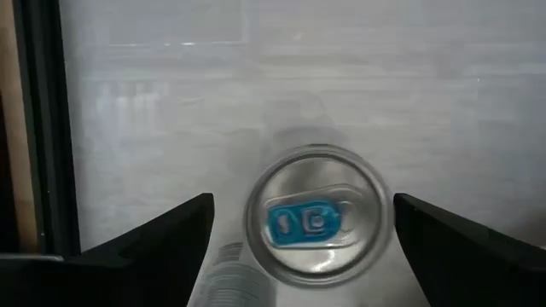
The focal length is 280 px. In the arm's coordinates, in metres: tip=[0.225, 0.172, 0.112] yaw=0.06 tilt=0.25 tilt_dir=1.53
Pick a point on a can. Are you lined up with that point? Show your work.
Can: pixel (317, 227)
Spot straight below the gripper: (301, 204)
Error right in the picture ~ 0.005 m
Error up in the picture ~ -0.006 m
Picture right, in the arm's axes = (cos(yaw), sin(yaw)) = (cos(0.06), sin(0.06)) = (0.998, 0.060)
Picture up, in the arm's axes = (-sin(yaw), cos(yaw)) = (-0.060, 0.998)
Move = error right * picture right + error up * picture up = 0.005 * (0.998, 0.060) + (-0.006) * (-0.060, 0.998) = (0.005, -0.006) m
Goal = tip + move = (0.225, 0.172) + (0.005, -0.006) = (0.230, 0.166) m
Distance to move = sqrt(0.005**2 + (-0.006)**2) = 0.008 m
Lined up (within 0.02 m)? 0.008 < 0.02, so yes
